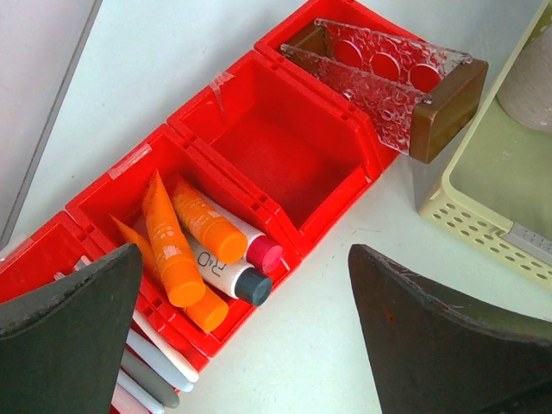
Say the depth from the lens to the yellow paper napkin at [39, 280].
Yellow paper napkin not visible.
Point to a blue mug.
Not in view.
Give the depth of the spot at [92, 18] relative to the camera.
54.5 cm.
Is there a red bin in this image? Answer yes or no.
Yes.
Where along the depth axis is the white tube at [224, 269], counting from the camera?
30.4 cm.
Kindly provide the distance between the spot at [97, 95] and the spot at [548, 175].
53.2 cm.
